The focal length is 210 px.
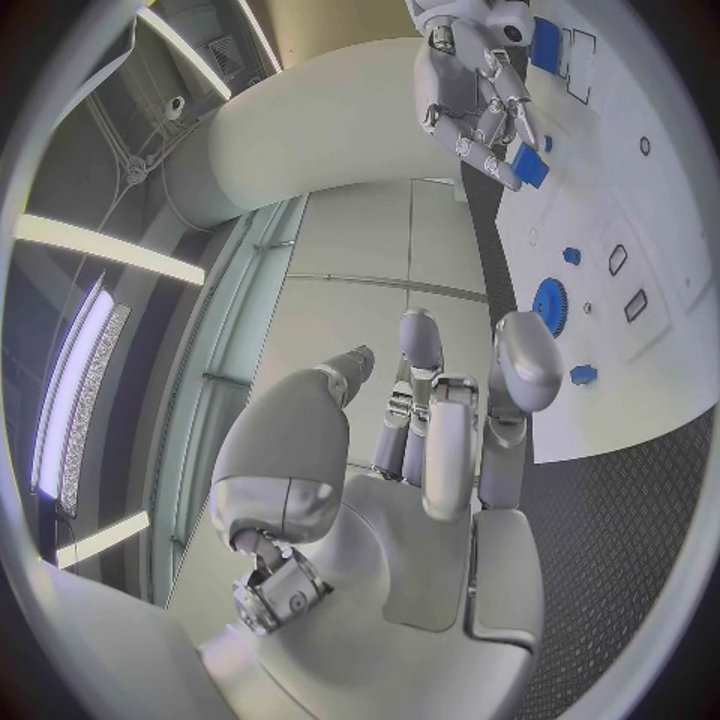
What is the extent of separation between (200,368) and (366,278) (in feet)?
4.698

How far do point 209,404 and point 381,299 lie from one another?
146.5 cm

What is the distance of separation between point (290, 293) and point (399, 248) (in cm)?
84.8

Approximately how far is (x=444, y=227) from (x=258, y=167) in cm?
140.1

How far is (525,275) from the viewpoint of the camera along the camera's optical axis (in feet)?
0.803

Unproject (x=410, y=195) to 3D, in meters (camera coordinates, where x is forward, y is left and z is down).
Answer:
(1.569, -0.414, -1.189)

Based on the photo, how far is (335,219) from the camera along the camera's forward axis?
5.030 ft

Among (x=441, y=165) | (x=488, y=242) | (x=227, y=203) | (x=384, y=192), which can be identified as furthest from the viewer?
(x=384, y=192)

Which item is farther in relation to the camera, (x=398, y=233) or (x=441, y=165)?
(x=398, y=233)

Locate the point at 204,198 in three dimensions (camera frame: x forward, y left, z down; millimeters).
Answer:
(1087, 1226, -1002)

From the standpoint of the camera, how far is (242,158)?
89.8 cm

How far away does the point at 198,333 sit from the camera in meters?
1.284

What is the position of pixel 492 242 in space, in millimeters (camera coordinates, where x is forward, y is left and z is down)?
(376, -291, -215)

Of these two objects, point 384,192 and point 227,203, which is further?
point 384,192

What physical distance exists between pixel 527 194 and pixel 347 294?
1207 millimetres

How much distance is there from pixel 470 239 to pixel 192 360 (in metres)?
2.292

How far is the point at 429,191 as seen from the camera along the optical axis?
5.091 feet

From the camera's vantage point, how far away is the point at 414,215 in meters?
1.494

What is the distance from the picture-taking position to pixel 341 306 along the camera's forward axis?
1.324 metres

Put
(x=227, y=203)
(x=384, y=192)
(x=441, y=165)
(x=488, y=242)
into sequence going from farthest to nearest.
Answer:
1. (x=384, y=192)
2. (x=227, y=203)
3. (x=441, y=165)
4. (x=488, y=242)

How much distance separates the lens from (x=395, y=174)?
1.070 metres

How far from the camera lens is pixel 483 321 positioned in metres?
1.178

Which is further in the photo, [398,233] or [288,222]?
[288,222]
